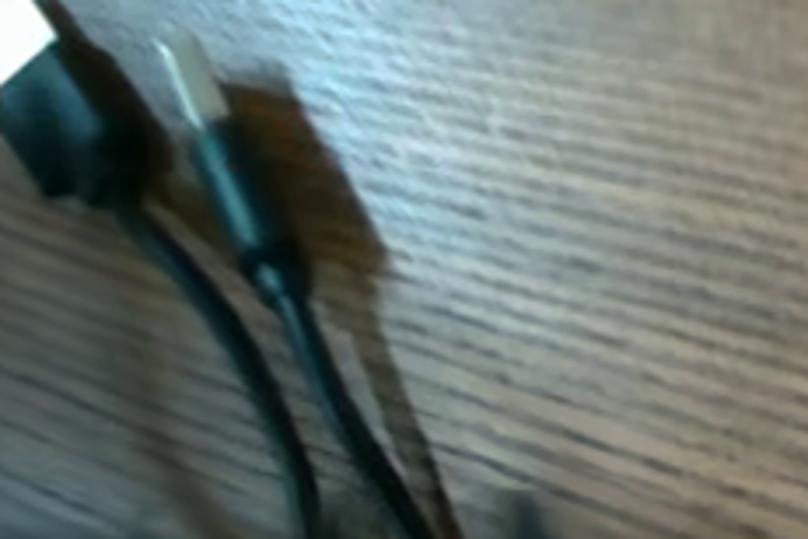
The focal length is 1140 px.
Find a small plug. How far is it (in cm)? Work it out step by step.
Position in the image: (75, 131)
Edges: (2, 128), (92, 68)
Apparent size = sqrt((92 - 2)**2 + (128 - 68)**2) = 108 px
Physical size ~ 1.4 cm
Distance = focal length * physical size / apparent size = 1140 * 1.4 / 108 = 14.8 cm
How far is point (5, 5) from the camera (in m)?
0.15
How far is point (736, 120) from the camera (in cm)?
11.8
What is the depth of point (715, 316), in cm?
11.6
